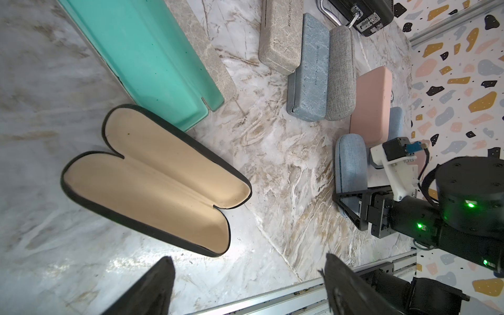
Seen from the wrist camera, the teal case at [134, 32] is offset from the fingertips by 121 millimeters left.
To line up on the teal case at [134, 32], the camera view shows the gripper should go up.
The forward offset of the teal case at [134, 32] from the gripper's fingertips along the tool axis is 164 millimeters.
